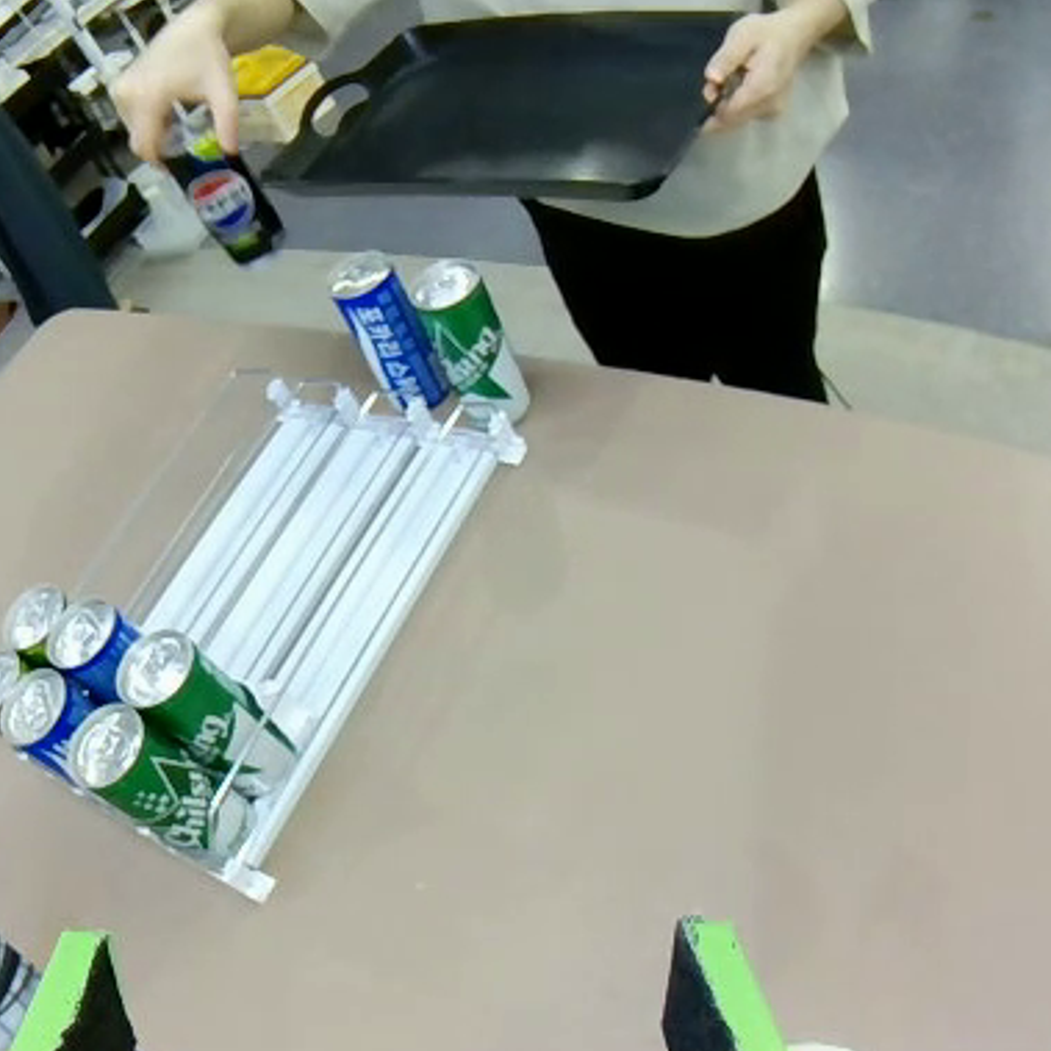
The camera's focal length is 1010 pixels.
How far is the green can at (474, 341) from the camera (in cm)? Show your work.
Real size ~ 5.0 cm
Edges: (441, 357), (504, 328)
Size in the image = sqrt((504 - 441)**2 + (357 - 328)**2) = 69 px
Depth = focal length * real size / size in the image = 1010 * 5.0 / 69 = 73.2 cm
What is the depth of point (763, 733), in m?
0.559
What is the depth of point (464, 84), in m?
0.725
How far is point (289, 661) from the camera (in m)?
0.711
